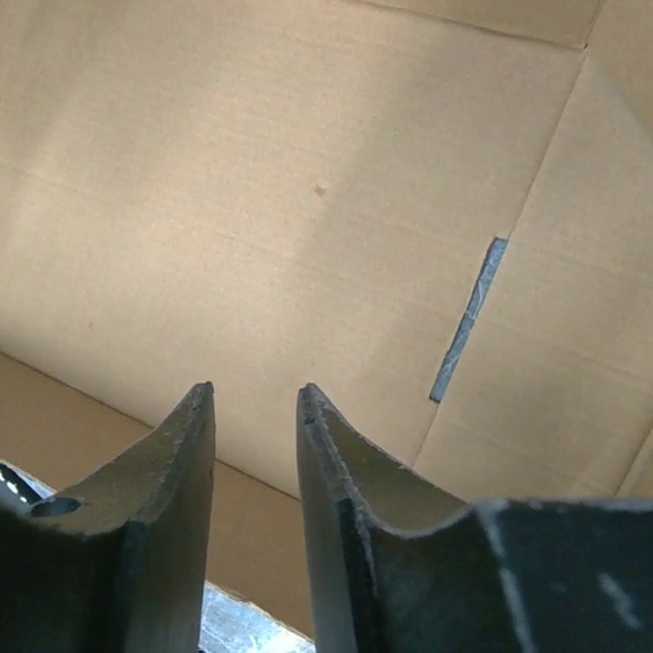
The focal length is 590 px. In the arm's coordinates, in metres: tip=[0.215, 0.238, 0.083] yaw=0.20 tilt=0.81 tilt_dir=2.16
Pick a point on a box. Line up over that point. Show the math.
Box: pixel (154, 196)
Where the gripper would land: (332, 345)
Offset right in the image ≈ -0.074 m
Offset up in the image ≈ 0.056 m
Image right, in the arm's axes = (cos(yaw), sin(yaw)) = (cos(0.20), sin(0.20)) = (0.980, 0.199)
Image up, in the arm's axes = (-sin(yaw), cos(yaw)) = (-0.199, 0.980)
Move = offset right × image right + offset up × image up = -0.074 × (0.980, 0.199) + 0.056 × (-0.199, 0.980) = (-0.084, 0.040) m
New position = tip + move = (0.215, 0.238) + (-0.084, 0.040) = (0.131, 0.278) m
Length of the move = √((-0.084)² + 0.040²) = 0.093 m
Lined up before the move (within 0.02 m)? 0.093 ≥ 0.02, so no
